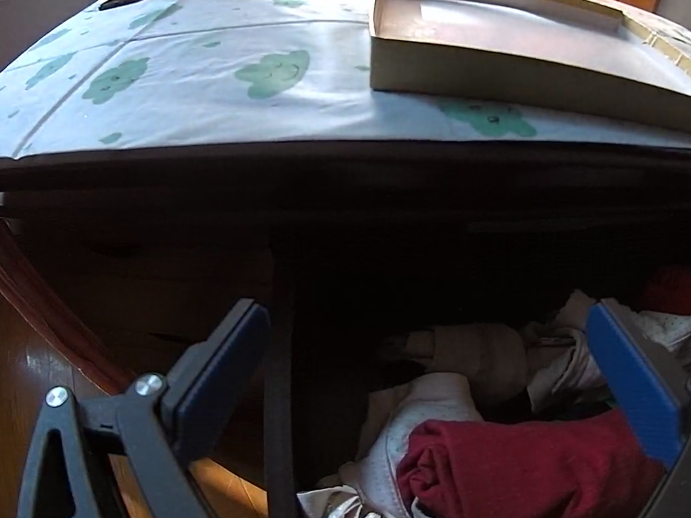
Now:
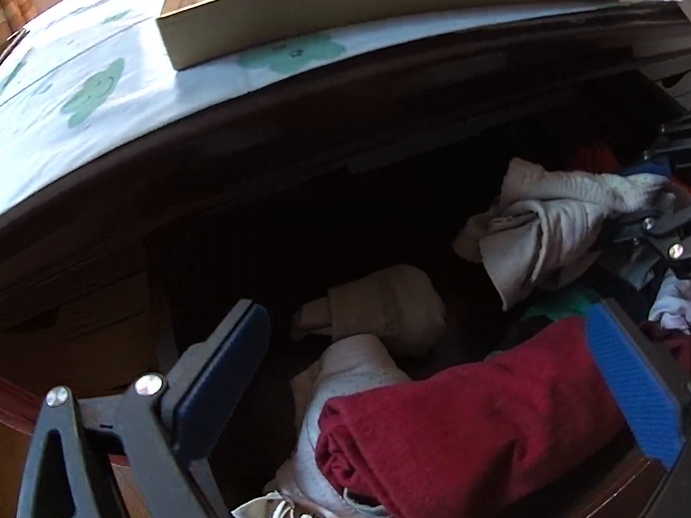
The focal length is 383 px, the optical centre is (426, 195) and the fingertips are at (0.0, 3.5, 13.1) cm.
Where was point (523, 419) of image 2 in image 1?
[584, 477]
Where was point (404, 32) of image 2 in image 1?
[579, 130]
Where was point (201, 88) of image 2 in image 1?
[405, 119]
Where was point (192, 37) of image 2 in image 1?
[400, 66]
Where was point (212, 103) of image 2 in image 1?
[418, 137]
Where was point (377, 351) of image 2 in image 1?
[465, 391]
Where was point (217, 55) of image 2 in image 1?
[413, 90]
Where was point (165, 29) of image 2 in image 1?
[378, 49]
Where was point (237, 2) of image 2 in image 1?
[453, 53]
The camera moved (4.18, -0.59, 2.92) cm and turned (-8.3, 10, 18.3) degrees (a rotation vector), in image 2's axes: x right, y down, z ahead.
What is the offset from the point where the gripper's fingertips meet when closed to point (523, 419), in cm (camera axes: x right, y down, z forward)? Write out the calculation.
Same point in image 1: (584, 477)
Lens distortion: too large to triangulate
Estimated depth ≈ 13.7 cm
Right of the camera ≈ 4.1 cm
Down from the camera ≈ 9.4 cm
Offset = (right, down, depth) - fingertips = (4.1, 9.4, 13.7) - (0.0, 3.5, 13.1) = (4.1, 5.9, 0.6) cm
Would the fingertips close on that exact spot? no
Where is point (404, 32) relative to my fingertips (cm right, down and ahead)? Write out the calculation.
Same point in image 1: (579, 130)
Lens distortion: too large to triangulate
Estimated depth ≈ 17.2 cm
Right of the camera ≈ -1.1 cm
Down from the camera ≈ -7.9 cm
Offset = (right, down, depth) - fingertips = (-1.1, -7.9, 17.2) - (0.0, 3.5, 13.1) = (-1.1, -11.4, 4.1) cm
Would the fingertips close on that exact spot? no
